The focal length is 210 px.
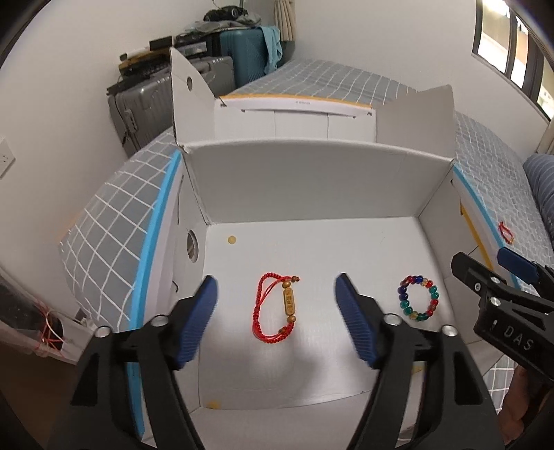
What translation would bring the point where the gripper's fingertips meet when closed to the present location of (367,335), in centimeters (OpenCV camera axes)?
(3.5, 0.7, -6.2)

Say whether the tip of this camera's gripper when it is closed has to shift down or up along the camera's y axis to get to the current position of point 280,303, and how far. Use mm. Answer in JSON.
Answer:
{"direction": "down", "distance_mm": 45}

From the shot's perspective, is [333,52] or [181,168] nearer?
[181,168]

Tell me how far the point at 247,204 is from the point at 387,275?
0.19m

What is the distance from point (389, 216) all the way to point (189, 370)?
0.32 m

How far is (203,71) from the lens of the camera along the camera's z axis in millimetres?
555

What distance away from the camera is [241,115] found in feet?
1.21

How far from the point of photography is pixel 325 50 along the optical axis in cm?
83.5

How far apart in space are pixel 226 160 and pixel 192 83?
0.420ft

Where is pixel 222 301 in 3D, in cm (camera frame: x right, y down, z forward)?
(-5.6, 7.9, 21.2)

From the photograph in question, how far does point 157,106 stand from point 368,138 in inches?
22.11

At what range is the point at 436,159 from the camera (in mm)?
200

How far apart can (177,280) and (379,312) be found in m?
0.15

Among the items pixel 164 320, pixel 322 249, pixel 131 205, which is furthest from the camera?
pixel 131 205

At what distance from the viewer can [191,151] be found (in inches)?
7.01

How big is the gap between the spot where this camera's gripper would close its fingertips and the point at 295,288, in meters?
0.10

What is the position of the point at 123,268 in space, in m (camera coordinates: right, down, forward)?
(-0.197, 0.054, 0.222)

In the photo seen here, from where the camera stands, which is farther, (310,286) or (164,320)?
(310,286)

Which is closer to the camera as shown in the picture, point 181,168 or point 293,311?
point 181,168

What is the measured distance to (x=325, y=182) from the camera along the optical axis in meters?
0.23

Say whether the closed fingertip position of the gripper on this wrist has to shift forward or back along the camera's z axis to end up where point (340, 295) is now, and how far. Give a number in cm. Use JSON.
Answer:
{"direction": "back", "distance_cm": 2.7}

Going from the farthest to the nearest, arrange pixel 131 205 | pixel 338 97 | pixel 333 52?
pixel 333 52 → pixel 338 97 → pixel 131 205

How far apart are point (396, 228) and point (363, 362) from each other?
0.637 feet

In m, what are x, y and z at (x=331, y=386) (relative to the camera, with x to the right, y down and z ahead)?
(0.055, 0.158, 0.162)

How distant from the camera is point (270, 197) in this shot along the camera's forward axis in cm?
24.0

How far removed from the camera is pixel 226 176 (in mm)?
209

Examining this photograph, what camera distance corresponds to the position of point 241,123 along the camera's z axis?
0.37 meters
